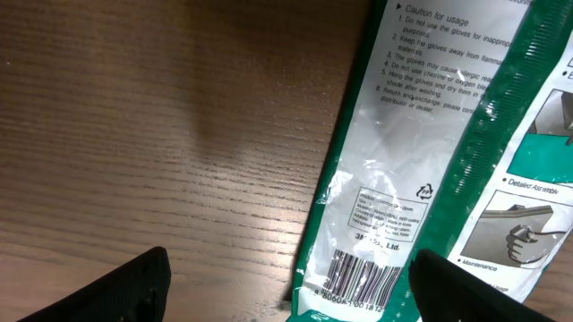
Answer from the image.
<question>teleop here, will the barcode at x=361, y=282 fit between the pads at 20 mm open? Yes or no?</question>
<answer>no</answer>
